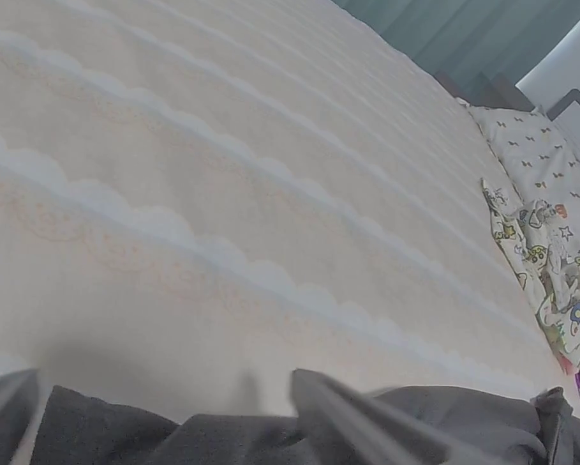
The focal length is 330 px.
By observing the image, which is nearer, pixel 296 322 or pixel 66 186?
pixel 66 186

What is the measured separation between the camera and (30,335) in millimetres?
76

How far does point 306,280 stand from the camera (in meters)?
0.171

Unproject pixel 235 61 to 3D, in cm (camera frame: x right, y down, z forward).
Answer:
(-3.8, -14.3, 25.8)

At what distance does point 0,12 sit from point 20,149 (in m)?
0.122

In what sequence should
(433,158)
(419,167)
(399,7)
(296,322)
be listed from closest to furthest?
1. (296,322)
2. (419,167)
3. (433,158)
4. (399,7)

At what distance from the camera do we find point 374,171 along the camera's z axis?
0.304m

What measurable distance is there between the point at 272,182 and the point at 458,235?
0.889ft

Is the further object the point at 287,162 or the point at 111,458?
the point at 287,162

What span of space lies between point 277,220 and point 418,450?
13.0 cm

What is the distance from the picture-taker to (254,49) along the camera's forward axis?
0.980 ft

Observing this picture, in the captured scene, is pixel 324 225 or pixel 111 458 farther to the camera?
pixel 324 225

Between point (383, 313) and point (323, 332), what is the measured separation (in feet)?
0.184

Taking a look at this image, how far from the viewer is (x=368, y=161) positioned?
307 mm

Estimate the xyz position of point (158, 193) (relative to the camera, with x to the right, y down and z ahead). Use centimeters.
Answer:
(-5.6, -1.7, 13.6)

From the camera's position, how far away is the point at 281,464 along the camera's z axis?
0.102 meters

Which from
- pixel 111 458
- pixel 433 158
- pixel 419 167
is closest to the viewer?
pixel 111 458

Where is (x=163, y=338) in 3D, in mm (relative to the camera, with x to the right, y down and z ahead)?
(-42, 37, 106)

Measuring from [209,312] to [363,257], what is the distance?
12.1 cm

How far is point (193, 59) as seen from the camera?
21.7cm

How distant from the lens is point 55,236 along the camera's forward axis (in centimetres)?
9.5

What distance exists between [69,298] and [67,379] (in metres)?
0.026

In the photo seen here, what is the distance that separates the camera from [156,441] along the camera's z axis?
0.082 metres
